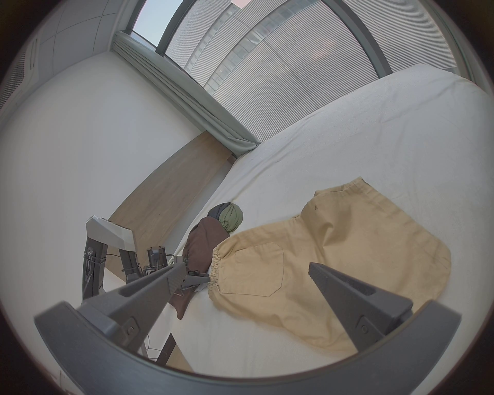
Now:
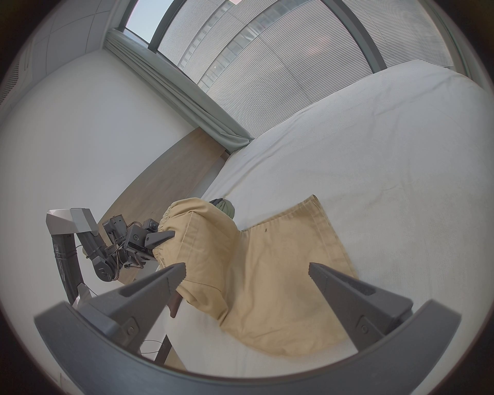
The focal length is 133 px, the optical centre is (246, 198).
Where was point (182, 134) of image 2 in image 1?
[189, 137]
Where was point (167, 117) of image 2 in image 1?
[175, 120]
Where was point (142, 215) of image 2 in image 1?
[150, 217]
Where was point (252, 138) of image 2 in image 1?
[258, 142]
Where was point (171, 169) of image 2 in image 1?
[178, 172]
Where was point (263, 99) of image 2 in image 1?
[270, 103]
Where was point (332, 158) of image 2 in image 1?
[340, 166]
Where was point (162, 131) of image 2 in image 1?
[169, 134]
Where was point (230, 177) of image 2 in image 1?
[238, 181]
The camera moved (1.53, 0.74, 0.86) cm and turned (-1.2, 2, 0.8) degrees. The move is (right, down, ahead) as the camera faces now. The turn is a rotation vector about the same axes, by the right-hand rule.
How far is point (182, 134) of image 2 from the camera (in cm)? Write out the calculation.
Match in image 1: (189, 137)
Lens distortion: too large to triangulate
Depth ≈ 116.0 cm
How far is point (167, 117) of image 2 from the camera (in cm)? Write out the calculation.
Match in image 1: (175, 120)
Lens distortion: too large to triangulate
Depth ≈ 109.1 cm
